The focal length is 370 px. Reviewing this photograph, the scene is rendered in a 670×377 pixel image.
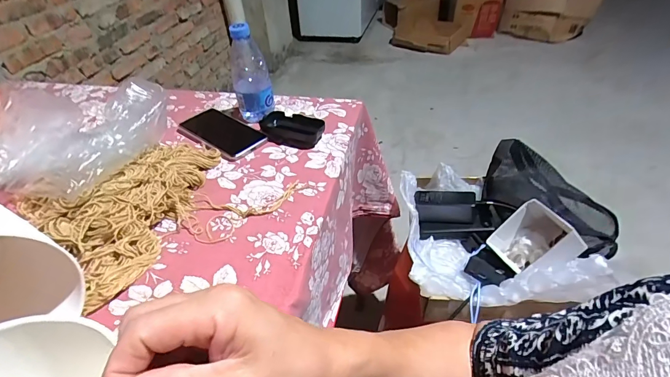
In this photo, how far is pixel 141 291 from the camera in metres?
0.405

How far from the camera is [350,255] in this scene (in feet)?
2.129

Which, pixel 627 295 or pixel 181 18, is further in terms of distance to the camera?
pixel 181 18

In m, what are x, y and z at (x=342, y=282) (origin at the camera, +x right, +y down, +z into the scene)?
(0.012, 0.163, 0.636)

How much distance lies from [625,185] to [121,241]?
1897 mm

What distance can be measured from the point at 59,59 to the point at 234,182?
1.228 meters

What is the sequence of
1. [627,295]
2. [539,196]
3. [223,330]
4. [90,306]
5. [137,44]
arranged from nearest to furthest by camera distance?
[223,330] < [627,295] < [90,306] < [539,196] < [137,44]

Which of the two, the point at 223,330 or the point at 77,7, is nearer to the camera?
the point at 223,330

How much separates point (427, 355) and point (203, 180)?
0.390 meters

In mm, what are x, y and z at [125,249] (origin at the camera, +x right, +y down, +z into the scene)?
(-247, 72, 433)

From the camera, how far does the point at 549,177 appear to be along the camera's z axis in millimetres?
797

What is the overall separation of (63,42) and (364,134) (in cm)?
126.7

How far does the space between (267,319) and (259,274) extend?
22.3cm

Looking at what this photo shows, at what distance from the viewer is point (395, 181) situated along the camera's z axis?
1.741 m

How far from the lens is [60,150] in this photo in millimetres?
513

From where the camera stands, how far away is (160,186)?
49.7 centimetres

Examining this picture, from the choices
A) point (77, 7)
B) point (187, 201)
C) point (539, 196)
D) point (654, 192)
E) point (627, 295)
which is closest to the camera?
point (627, 295)

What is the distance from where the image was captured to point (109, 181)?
1.583 ft

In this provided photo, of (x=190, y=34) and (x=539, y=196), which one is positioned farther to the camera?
(x=190, y=34)

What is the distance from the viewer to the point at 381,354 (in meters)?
0.252

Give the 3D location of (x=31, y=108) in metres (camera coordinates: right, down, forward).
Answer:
(-0.451, -0.118, 0.544)

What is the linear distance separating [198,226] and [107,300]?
127 mm

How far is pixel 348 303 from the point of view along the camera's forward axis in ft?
4.112
